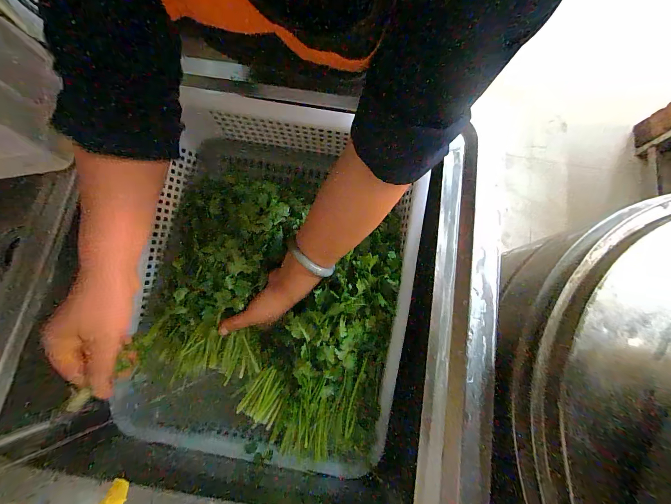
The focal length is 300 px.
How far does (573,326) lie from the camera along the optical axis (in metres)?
0.303

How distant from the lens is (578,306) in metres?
0.307

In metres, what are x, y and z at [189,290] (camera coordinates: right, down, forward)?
(-0.197, 0.052, 0.409)

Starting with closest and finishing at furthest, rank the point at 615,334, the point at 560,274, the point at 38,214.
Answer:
the point at 615,334, the point at 560,274, the point at 38,214

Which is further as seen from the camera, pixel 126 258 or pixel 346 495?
pixel 346 495

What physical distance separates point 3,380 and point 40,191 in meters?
0.222

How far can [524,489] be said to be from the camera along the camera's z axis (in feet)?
0.967

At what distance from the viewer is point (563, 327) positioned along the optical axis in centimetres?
30.7

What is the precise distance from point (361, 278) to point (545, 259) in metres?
0.234

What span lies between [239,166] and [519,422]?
0.496 meters

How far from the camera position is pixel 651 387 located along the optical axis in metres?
0.265

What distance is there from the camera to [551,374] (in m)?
0.298

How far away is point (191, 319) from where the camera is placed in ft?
1.331

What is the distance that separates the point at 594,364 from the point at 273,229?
39.3 cm

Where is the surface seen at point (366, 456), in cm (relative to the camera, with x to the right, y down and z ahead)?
(4.1, 26.6, 39.4)

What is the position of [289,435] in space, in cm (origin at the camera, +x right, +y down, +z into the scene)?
(-6.1, 24.1, 39.9)

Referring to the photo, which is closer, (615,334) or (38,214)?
(615,334)

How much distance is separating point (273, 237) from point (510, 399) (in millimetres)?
347

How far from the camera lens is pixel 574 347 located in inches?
11.66

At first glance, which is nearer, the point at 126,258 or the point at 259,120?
the point at 126,258

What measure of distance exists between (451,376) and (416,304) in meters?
0.091

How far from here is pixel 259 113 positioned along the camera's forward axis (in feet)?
1.327

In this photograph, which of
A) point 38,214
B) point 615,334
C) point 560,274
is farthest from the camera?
point 38,214
